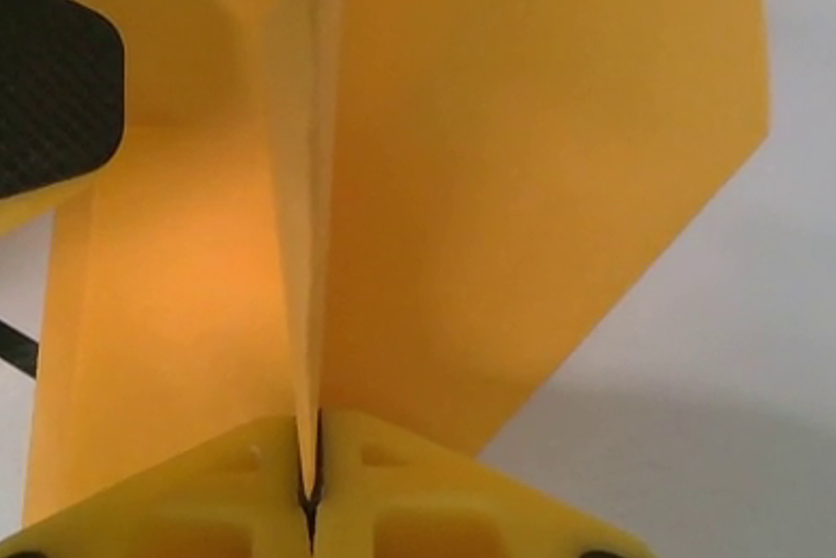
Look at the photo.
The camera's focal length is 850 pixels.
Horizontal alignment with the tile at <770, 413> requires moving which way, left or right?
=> Right.
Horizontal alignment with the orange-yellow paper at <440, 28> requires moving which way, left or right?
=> Right.
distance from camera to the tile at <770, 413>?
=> 10.0 cm.
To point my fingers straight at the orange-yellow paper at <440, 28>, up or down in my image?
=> Up.
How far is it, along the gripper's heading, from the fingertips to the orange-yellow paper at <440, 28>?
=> 4.3 cm.
